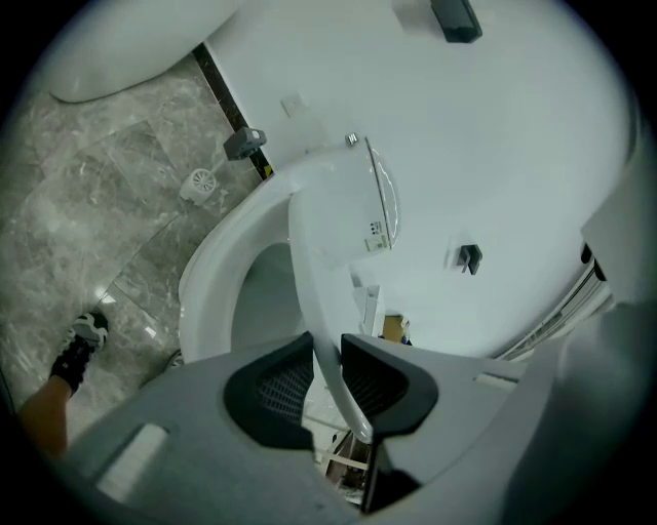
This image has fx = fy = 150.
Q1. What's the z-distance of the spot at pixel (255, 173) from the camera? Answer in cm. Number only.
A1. 73.8

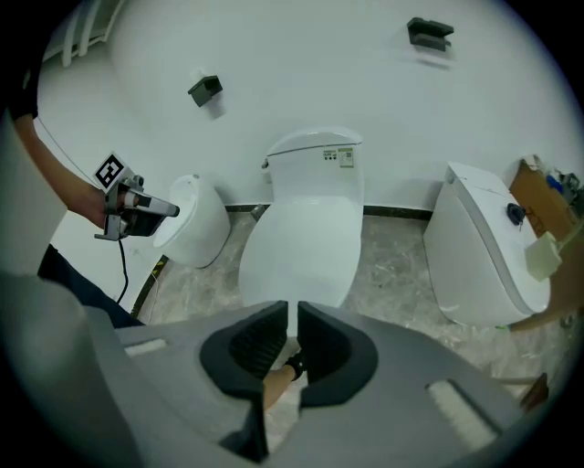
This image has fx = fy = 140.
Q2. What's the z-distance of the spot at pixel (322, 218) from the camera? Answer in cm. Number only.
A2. 45.6

